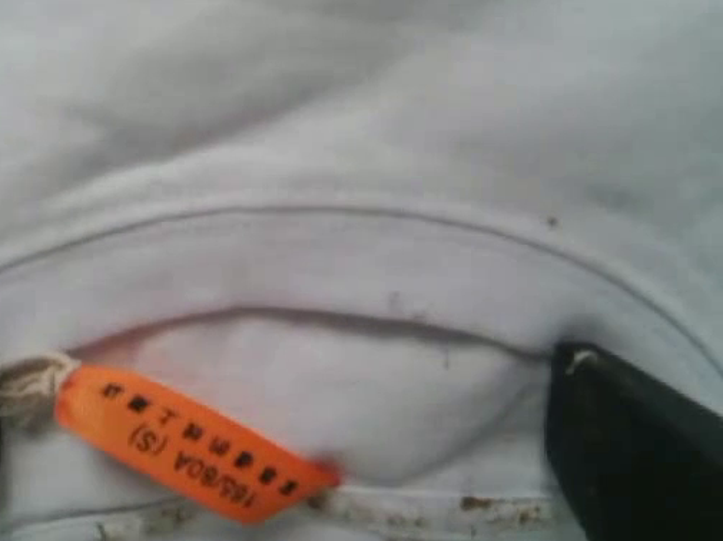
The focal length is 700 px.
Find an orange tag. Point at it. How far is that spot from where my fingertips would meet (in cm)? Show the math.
Where the fingertips would meet: pixel (271, 400), depth ~ 12.0 cm
Orange tag: pixel (186, 442), depth ~ 11.1 cm
Ahead = object depth - fingertip depth = 11.1 - 12.0 = -0.9 cm
Right of the fingertips ~ -1.3 cm
Down from the fingertips ~ 0.4 cm
Straight-line distance = sqrt(ahead**2 + right**2 + down**2) = sqrt((-0.9)**2 + (-1.3)**2 + 0.4**2) = 1.6 cm
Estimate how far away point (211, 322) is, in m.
0.118
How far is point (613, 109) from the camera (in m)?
0.107
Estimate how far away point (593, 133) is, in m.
0.108
